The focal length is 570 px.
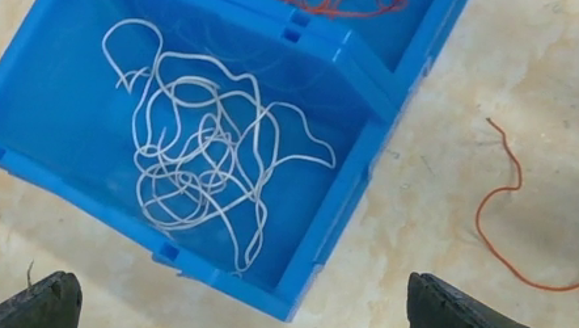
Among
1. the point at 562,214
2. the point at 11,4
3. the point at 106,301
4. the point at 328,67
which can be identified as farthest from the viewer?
the point at 11,4

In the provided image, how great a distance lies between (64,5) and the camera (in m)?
0.38

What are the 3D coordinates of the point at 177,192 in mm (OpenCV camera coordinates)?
(-81, 21, 406)

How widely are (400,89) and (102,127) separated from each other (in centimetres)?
23.9

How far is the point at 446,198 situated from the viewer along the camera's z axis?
1.326 feet

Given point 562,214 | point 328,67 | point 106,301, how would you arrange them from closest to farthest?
point 328,67 < point 562,214 < point 106,301

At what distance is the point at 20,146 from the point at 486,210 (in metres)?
0.33

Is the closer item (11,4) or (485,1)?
(485,1)

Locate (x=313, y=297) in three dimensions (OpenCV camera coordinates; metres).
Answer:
(0.017, 0.095, 0.398)

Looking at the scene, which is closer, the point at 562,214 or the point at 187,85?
the point at 562,214

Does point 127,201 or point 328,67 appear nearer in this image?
point 328,67

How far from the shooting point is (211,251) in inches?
16.16

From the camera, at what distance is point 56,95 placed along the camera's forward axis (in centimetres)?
40.3

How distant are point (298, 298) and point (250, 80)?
0.17 m

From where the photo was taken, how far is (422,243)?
39.7cm

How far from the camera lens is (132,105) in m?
0.46

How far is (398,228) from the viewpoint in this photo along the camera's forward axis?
0.40 m

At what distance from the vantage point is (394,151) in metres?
0.42

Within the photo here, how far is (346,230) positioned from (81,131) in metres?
0.22

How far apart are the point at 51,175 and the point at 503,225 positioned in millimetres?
296

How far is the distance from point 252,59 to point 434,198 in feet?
0.52

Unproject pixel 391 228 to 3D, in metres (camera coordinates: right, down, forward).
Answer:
(0.071, 0.046, 0.404)

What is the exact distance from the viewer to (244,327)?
399 mm
